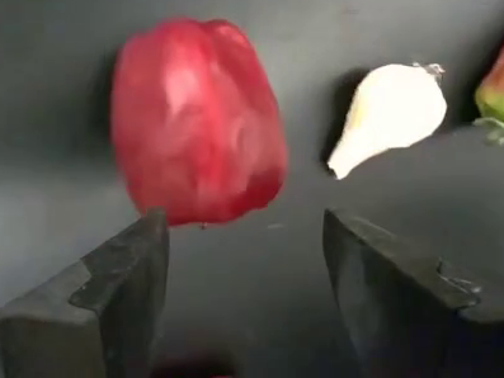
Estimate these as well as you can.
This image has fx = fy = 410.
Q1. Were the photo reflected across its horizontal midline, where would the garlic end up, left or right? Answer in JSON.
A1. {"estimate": "right"}

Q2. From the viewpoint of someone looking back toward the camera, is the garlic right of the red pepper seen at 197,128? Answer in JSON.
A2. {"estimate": "no"}

